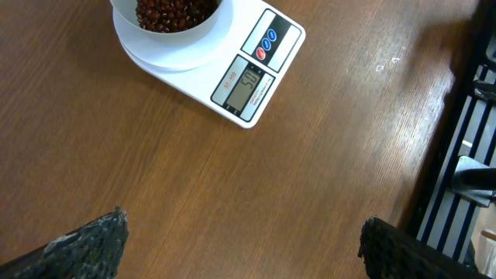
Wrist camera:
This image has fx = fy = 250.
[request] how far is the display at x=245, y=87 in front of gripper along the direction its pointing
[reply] Approx. 23.2cm.
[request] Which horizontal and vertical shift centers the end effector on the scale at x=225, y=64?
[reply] Left by 2.8cm and up by 2.0cm.
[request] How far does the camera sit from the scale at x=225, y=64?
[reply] Approx. 30.5cm.
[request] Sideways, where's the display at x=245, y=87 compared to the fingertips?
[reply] Left by 0.4cm.
